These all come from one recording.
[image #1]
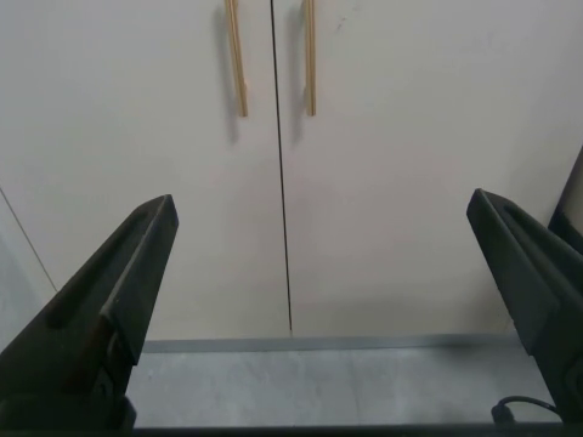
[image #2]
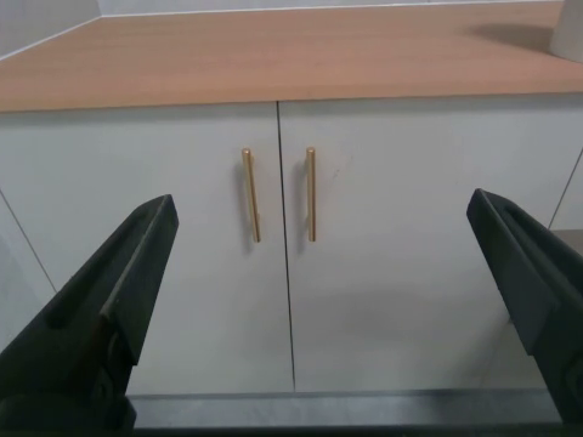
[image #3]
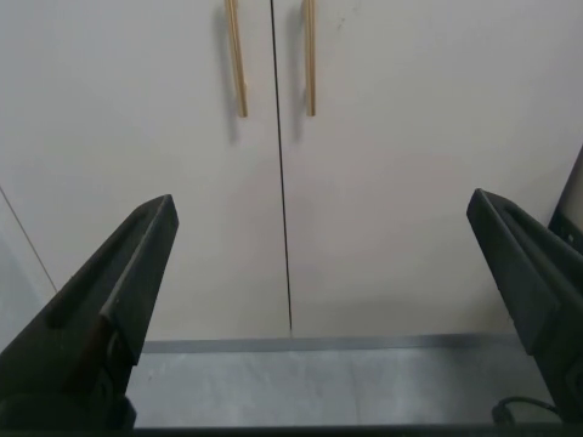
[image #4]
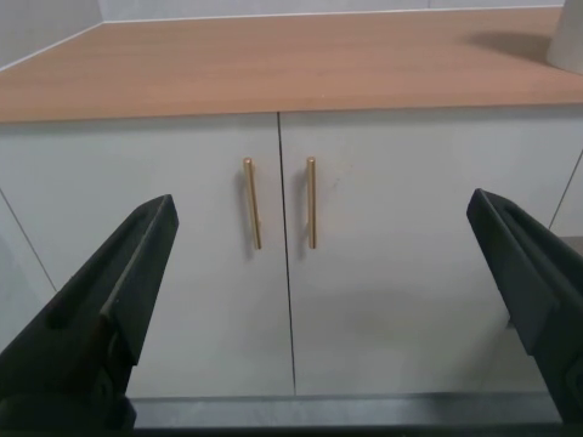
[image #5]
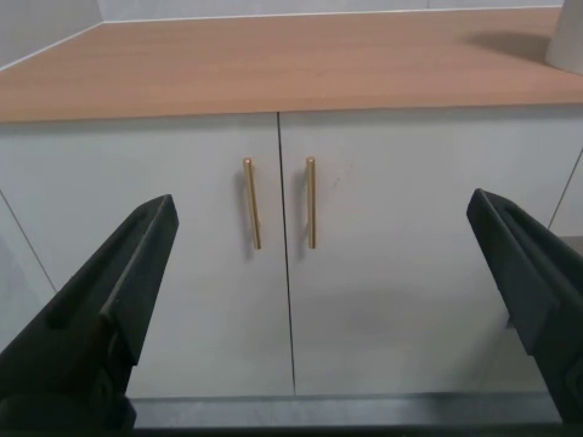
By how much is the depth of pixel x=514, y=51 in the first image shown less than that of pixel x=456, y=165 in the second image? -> 0.080 meters.
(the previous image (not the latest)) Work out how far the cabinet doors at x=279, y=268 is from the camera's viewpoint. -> 0.634 meters.
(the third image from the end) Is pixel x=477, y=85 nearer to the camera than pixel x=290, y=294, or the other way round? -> Pixel x=477, y=85.
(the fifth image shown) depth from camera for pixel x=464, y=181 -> 0.537 meters.
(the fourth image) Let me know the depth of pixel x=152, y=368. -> 0.801 meters.
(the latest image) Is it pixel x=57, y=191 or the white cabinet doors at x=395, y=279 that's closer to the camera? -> Pixel x=57, y=191.
